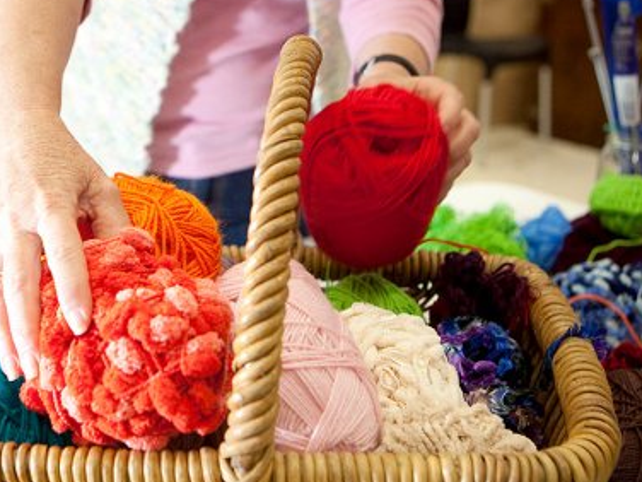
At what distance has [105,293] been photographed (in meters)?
0.48

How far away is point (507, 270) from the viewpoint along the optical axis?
0.73m

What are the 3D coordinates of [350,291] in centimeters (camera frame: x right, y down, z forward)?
(2, 4, 72)

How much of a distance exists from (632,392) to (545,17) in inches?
134

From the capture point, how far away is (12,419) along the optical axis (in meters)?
0.52

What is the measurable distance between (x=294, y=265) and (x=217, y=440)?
138mm

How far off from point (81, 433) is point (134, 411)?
47mm

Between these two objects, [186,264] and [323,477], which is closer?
[323,477]

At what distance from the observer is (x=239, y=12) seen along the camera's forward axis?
94 cm

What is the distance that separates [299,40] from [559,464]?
29 centimetres

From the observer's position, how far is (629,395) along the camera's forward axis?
67cm

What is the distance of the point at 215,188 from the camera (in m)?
1.01

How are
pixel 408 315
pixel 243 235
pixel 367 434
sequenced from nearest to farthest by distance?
pixel 367 434
pixel 408 315
pixel 243 235

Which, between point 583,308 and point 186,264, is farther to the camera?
point 583,308

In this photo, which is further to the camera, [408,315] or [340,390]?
[408,315]

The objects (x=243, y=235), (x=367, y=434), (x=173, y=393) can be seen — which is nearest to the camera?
(x=173, y=393)

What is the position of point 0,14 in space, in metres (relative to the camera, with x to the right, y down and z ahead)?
(-0.24, -0.17, 0.65)

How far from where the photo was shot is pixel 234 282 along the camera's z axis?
1.88ft

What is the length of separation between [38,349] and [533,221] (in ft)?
2.39

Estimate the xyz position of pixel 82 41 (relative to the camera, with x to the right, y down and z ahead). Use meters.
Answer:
(-0.26, -0.22, 0.94)

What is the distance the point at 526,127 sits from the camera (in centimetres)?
407

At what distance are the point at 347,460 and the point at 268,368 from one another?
72mm

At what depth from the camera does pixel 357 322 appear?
629mm
